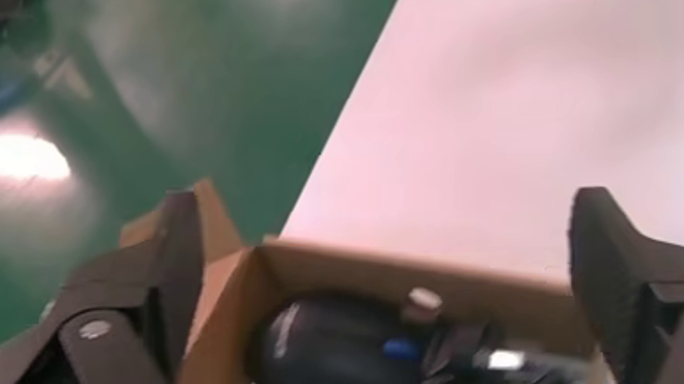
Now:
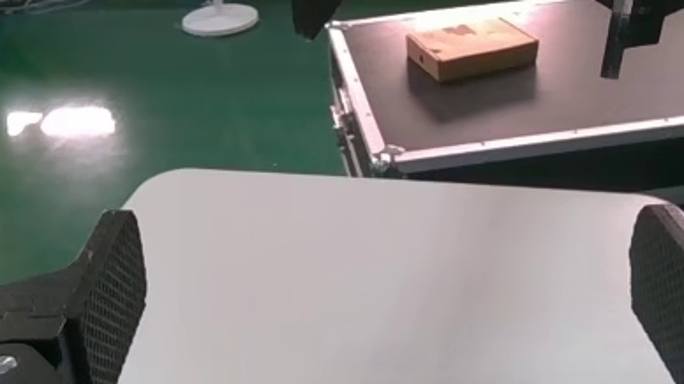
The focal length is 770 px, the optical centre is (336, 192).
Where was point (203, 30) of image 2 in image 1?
out of view
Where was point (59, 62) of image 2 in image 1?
out of view
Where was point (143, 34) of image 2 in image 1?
out of view
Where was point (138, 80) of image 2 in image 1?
out of view
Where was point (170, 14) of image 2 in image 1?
out of view
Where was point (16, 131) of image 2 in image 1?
out of view
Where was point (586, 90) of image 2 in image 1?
out of view
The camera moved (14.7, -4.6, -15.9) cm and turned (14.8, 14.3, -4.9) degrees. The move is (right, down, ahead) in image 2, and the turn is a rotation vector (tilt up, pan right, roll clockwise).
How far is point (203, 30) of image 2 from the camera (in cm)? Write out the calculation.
In image 1: out of view, so can't triangulate
Depth by eye ≈ 333.9 cm
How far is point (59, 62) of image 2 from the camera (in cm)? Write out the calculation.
In image 1: out of view, so can't triangulate
Depth by eye ≈ 311.4 cm
